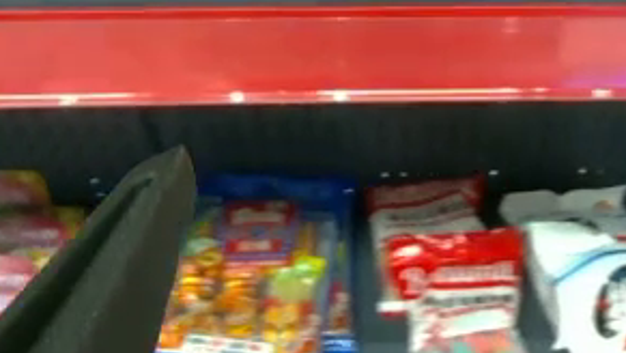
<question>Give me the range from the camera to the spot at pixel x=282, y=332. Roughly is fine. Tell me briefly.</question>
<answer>58 cm.</answer>
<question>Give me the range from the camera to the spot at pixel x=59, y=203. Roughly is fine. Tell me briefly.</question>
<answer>76 cm.</answer>
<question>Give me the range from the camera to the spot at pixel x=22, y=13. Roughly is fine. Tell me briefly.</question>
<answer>30 cm.</answer>
